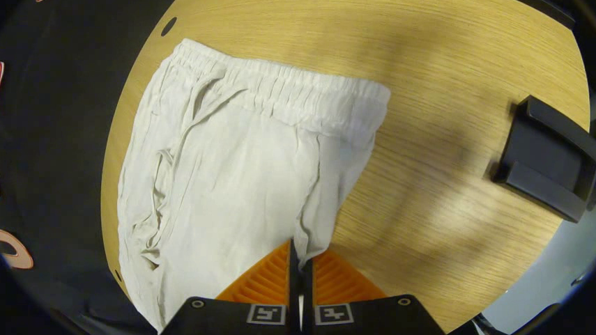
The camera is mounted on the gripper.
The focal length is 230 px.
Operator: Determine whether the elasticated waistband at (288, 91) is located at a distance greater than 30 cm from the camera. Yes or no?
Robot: No
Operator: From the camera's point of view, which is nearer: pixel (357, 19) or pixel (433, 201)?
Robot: pixel (433, 201)
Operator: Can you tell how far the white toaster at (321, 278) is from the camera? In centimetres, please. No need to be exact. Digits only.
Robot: No white toaster in view
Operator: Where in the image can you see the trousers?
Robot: (226, 171)
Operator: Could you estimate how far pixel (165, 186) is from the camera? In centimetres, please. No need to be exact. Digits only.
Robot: 23
